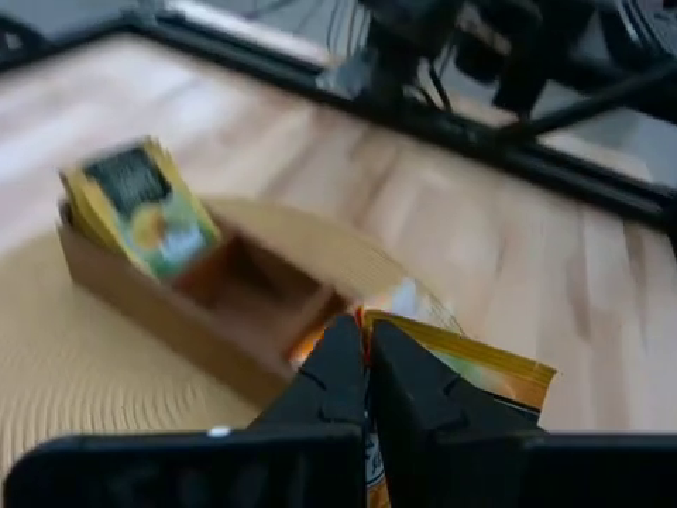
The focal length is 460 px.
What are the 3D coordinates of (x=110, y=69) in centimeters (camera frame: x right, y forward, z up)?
(-27.4, 54.1, 22.1)

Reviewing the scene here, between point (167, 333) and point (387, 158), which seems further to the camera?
point (387, 158)

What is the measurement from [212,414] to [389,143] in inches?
15.66

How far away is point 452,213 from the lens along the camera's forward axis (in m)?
0.475

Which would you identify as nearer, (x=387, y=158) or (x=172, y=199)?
(x=172, y=199)

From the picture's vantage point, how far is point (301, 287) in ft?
1.052

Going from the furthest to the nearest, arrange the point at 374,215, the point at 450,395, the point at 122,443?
the point at 374,215 > the point at 450,395 > the point at 122,443

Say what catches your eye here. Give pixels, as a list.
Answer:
- yellow-orange tea sachet [481, 374]

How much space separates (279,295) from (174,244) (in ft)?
0.267

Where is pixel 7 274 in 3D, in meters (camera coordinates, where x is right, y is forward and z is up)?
(-0.235, 0.316, -0.015)

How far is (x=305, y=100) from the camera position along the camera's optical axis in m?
0.587

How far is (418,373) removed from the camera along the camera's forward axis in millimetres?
77

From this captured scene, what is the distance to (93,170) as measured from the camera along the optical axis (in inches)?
11.19

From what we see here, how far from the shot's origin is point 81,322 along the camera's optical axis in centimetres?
30.1

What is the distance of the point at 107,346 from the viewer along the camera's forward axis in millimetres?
293

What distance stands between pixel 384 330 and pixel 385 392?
0.016 metres

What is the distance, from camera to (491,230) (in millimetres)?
469

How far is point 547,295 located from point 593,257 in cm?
9.8
